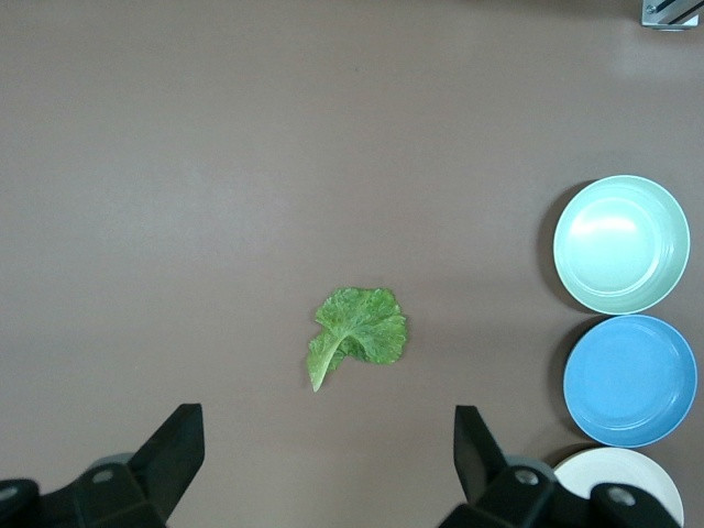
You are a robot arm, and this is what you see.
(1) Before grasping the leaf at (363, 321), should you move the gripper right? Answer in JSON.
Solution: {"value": true}
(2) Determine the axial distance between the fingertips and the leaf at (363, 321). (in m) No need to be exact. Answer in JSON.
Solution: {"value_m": 0.44}
